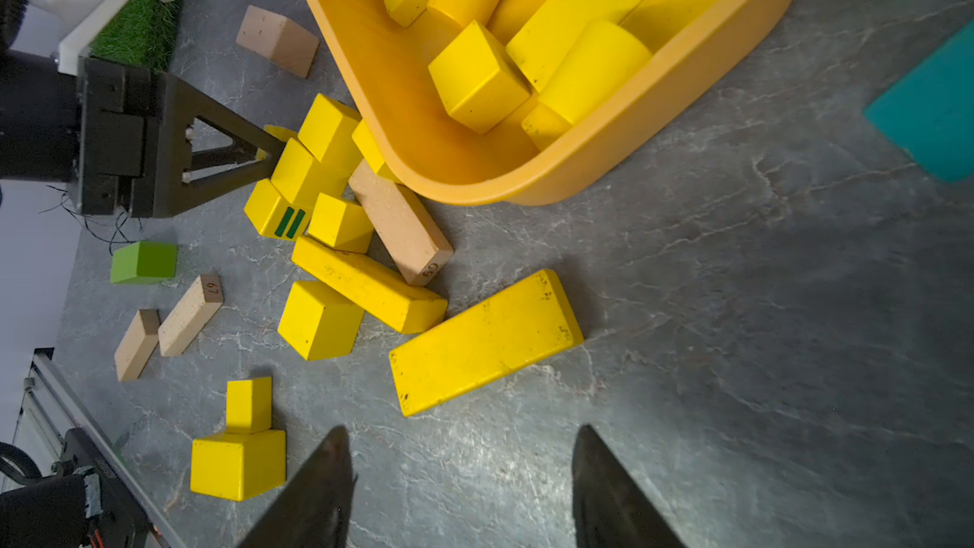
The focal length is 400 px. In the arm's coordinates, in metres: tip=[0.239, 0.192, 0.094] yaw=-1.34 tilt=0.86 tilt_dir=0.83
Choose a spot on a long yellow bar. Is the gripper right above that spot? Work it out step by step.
Long yellow bar: pixel (486, 339)
Going straight down, the gripper lands at: (571, 397)
Gap right in the image ≈ -0.030 m
Gap up in the image ≈ 0.020 m
Image right, in the arm's axes = (cos(yaw), sin(yaw)) = (cos(-1.34), sin(-1.34)) = (0.229, -0.973)
Image up, in the arm's axes = (-sin(yaw), cos(yaw)) = (0.973, 0.229)
Move = gap right * image right + gap up * image up = -0.030 * (0.229, -0.973) + 0.020 * (0.973, 0.229) = (0.013, 0.034) m
New position = tip + move = (0.239, 0.192) + (0.013, 0.034) = (0.252, 0.226) m
Distance to move = sqrt(0.013^2 + 0.034^2) = 0.036 m
Lined up (within 0.02 m)? 0.036 >= 0.02, so no
